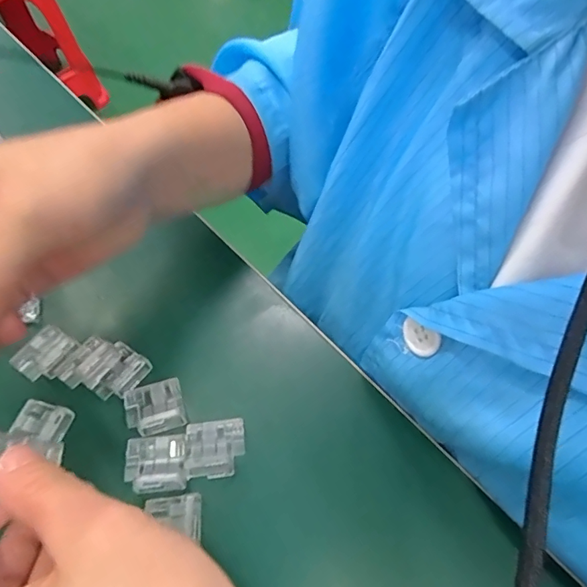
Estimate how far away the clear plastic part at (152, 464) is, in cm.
22.0
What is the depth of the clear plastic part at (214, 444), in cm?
22.6
